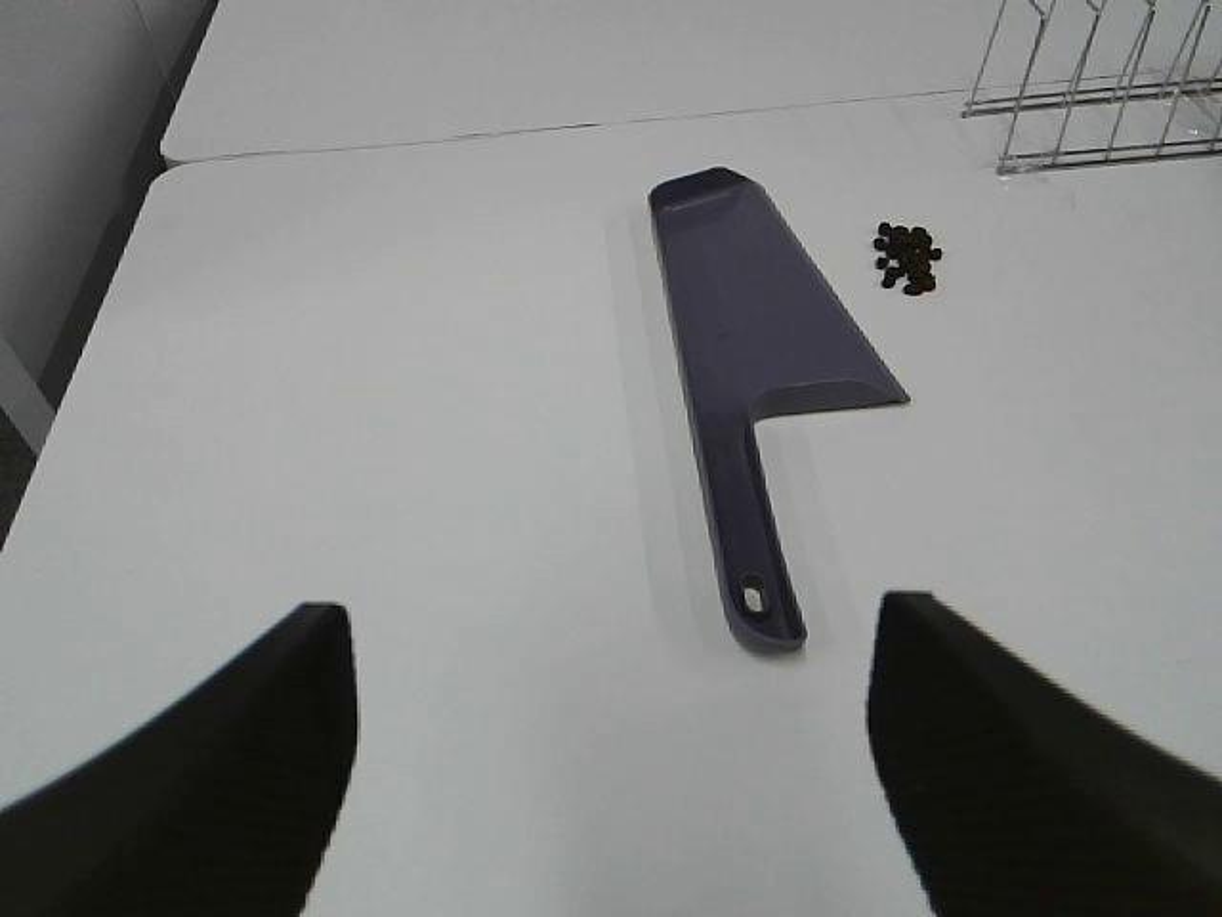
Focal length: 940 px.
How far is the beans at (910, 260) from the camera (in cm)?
53.0
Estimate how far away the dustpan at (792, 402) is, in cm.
49.2
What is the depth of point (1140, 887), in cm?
6.6
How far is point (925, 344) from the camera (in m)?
0.508
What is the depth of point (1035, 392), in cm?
48.1
